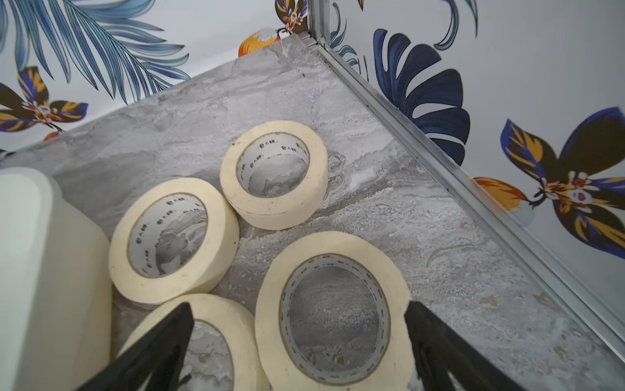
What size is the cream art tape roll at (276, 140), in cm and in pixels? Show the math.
Physical size ≈ 12.2 cm
Opposite edges: (273, 121), (273, 229)
Size in the image = 229 - 121 = 108 px
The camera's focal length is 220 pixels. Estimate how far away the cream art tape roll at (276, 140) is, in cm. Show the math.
Distance = focal length × physical size / size in the image = 220 × 12.2 / 108 = 24.9 cm
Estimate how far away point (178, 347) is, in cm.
8.5
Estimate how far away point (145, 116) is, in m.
0.369
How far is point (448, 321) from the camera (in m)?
0.178
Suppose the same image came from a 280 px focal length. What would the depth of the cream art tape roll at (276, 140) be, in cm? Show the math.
Distance = focal length × physical size / size in the image = 280 × 12.2 / 108 = 31.6 cm
